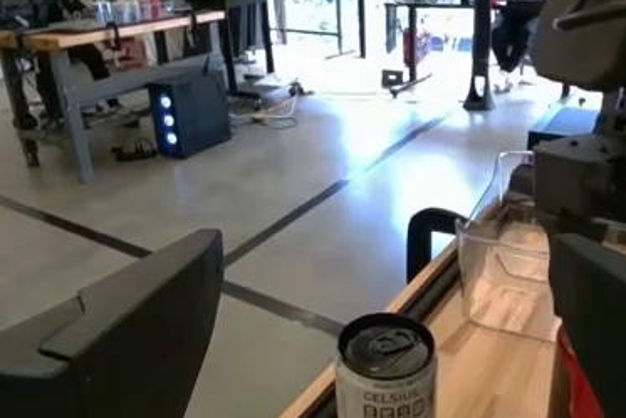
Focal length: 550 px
Q: Would the gripper still be short of the silver can located at <386, 366> after advancing 7 cm in the direction it points?
A: yep
